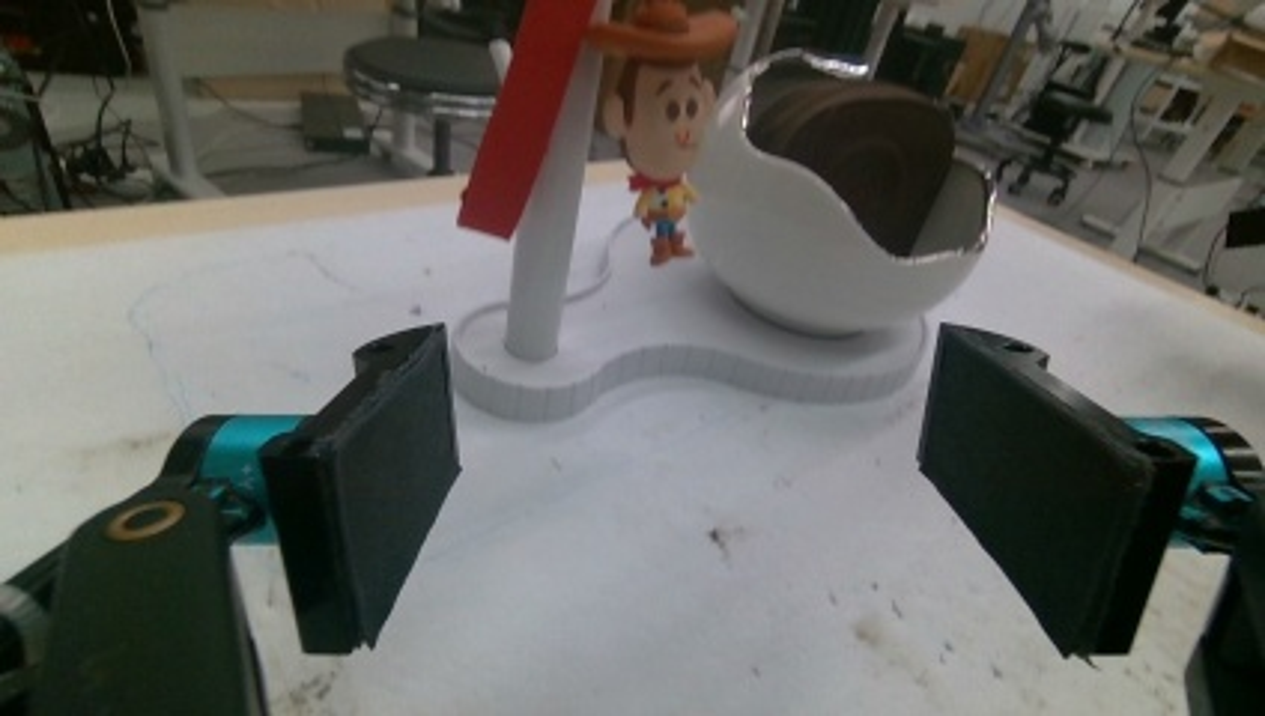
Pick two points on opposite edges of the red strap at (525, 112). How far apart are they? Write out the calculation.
Actual span ≈ 1.4 cm
Edge pixels: (500, 104), (554, 122)
Apparent span = √((554 - 500)² + (122 - 104)²) = 57 px
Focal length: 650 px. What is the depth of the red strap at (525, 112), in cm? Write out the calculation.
Distance = focal length · actual span / apparent span = 650 · 1.4 / 57 = 16.0 cm
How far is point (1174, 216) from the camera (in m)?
2.215
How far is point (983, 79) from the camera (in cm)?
342.6
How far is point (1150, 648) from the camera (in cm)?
20.6
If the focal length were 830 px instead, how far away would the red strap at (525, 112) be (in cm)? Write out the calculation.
Distance = focal length · actual span / apparent span = 830 · 1.4 / 57 = 20.4 cm
